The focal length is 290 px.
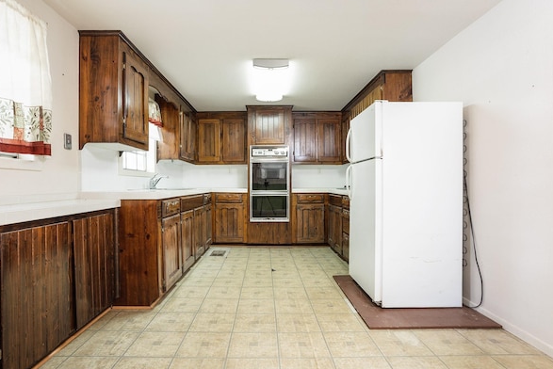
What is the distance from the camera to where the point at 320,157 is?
521cm

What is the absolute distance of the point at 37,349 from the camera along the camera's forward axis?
1533mm

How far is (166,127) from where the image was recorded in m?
4.21

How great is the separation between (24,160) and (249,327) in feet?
6.15

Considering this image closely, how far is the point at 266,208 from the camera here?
4.82 m

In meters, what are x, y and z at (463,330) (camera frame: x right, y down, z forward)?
(1.30, 1.02, 2.05)

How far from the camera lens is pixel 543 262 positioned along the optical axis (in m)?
1.81

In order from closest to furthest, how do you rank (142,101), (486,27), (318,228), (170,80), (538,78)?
(538,78)
(486,27)
(142,101)
(170,80)
(318,228)

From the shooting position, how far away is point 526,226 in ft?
6.33

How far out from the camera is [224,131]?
516 cm

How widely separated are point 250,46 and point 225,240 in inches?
123

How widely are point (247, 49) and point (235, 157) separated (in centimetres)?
253

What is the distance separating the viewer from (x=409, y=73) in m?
3.36

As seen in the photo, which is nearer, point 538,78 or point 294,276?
point 538,78

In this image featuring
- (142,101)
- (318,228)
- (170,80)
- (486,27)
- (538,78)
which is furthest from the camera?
(318,228)

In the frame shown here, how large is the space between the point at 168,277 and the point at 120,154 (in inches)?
52.3

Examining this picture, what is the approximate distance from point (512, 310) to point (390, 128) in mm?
1526

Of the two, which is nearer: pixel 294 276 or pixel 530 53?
pixel 530 53

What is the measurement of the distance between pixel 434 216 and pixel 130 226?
2.46m

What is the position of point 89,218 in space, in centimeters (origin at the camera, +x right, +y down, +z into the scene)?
(-128, 24, 199)

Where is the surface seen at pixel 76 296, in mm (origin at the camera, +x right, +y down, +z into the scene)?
(-1278, 720, 1849)

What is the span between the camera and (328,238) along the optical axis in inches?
188

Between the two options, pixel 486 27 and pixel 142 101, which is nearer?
pixel 486 27
